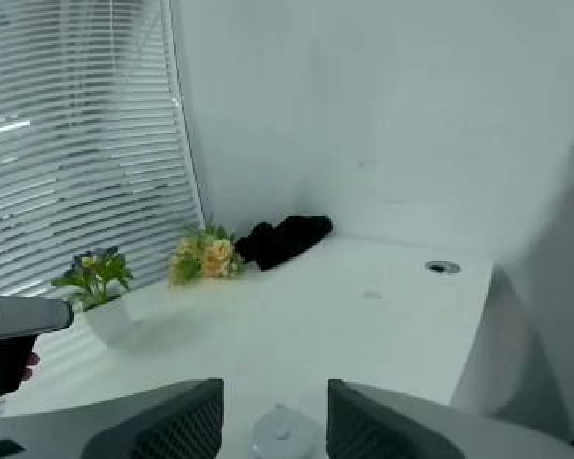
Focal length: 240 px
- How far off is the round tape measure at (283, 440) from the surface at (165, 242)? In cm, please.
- 56.5 cm
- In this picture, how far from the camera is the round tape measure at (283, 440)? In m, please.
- 0.146 m
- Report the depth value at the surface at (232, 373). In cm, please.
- 23.5 cm
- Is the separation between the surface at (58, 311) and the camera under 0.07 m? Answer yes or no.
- no
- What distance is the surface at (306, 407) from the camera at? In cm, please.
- 18.4 cm
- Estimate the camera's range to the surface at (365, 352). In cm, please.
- 24.5 cm
